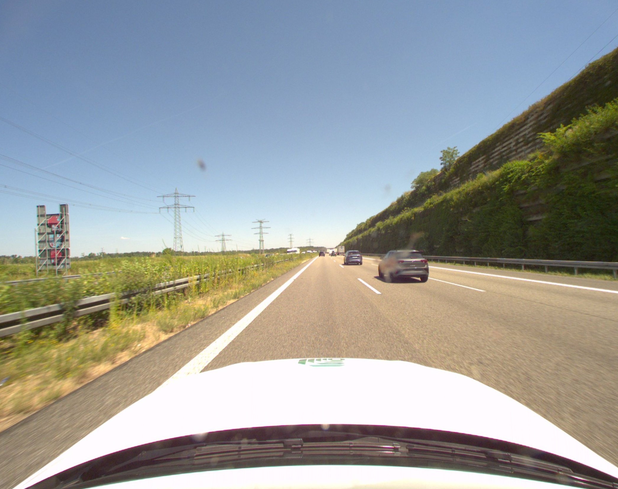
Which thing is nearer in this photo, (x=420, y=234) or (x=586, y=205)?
(x=586, y=205)

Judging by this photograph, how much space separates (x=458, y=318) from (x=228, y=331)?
191 inches

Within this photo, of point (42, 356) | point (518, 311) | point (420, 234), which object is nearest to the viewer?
point (42, 356)

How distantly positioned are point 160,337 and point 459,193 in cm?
3866

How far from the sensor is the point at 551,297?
27.4 ft

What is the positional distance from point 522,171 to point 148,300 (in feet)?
93.4

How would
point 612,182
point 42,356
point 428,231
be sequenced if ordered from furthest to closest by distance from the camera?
point 428,231 > point 612,182 > point 42,356

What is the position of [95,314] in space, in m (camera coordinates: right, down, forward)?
(-4.43, 1.45, 6.12)

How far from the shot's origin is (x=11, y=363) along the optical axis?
366 centimetres

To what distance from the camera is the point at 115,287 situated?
6456 mm

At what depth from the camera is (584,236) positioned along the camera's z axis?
666 inches

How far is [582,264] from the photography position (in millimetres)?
13990

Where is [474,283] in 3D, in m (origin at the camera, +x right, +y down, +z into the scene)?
(7.26, 1.67, 12.29)

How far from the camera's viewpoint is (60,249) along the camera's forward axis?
1091 inches

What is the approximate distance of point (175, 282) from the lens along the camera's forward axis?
8260mm

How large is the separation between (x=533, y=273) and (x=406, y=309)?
13.2 m

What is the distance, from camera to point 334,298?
914 centimetres

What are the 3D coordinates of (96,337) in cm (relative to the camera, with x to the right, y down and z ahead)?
(-358, 156, 496)

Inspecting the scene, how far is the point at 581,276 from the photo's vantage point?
1364 centimetres

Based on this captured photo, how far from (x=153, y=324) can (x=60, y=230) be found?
97.5 feet

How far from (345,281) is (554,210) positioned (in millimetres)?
16396

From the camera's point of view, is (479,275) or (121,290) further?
(479,275)

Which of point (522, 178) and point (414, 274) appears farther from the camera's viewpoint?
point (522, 178)
